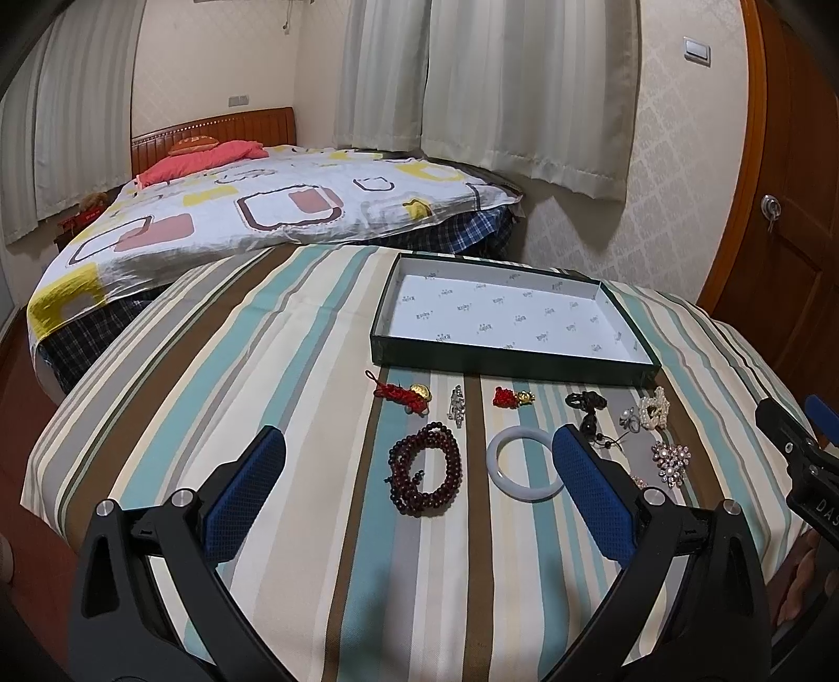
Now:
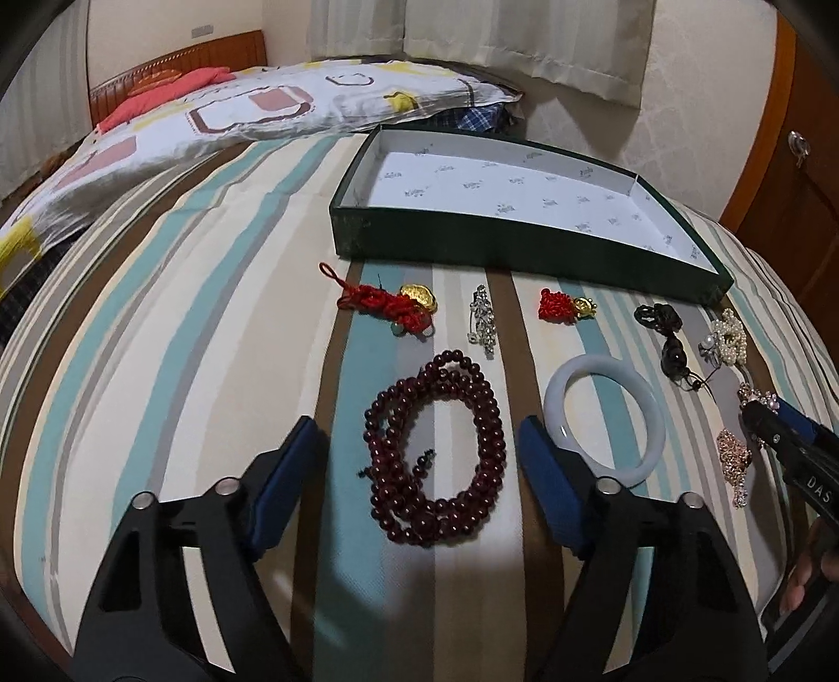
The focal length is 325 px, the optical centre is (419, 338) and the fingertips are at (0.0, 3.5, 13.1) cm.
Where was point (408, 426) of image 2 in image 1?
[411, 459]
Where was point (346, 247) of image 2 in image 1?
[379, 358]
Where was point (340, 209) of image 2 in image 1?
[376, 336]
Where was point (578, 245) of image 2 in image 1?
[531, 359]
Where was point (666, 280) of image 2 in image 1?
[600, 374]
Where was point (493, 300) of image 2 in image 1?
[465, 394]
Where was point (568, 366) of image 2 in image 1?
[503, 433]
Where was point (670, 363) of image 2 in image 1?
[585, 431]
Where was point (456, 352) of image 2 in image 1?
[439, 423]
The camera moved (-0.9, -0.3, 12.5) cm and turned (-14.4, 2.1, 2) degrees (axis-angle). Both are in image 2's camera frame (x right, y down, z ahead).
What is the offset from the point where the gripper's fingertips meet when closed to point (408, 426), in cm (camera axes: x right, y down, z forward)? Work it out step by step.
In image 1: (411, 459)
Lens distortion: too large to triangulate
Estimated depth: about 12.7 cm
Right of the camera = (x - centre x) * depth / focal length = (408 - 419) * 12.7 / 325 = -0.4 cm
Down from the camera = (y - centre y) * depth / focal length = (426 - 338) * 12.7 / 325 = 3.4 cm
Offset = (right, down, depth) - fingertips = (-0.4, 3.4, 12.7) - (0.0, 3.5, 13.1) = (-0.4, -0.1, -0.4) cm
If I closed now, would that point be between the fingertips? yes
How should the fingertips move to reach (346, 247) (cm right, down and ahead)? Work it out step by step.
In image 1: (379, 358)
Lens distortion: too large to triangulate
Estimated depth: about 18.4 cm
Right of the camera: about -4.3 cm
Down from the camera: about -5.4 cm
Offset = (right, down, depth) - fingertips = (-4.3, -5.4, 18.4) - (0.0, 3.5, 13.1) = (-4.3, -8.9, 5.3) cm
If I closed now, would that point be between the fingertips? no
